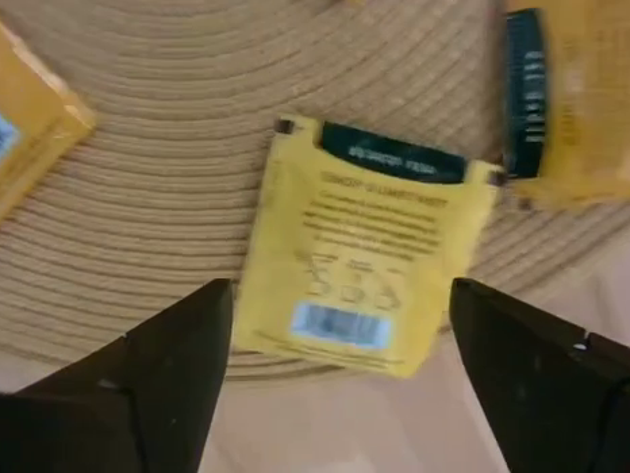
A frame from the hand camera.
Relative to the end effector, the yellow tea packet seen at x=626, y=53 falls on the right.
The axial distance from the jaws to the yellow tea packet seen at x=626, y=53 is 2.6 centimeters.
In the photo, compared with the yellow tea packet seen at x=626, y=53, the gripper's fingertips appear lower.
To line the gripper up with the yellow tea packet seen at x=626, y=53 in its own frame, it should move 7.2 centimeters right and 5.9 centimeters up.
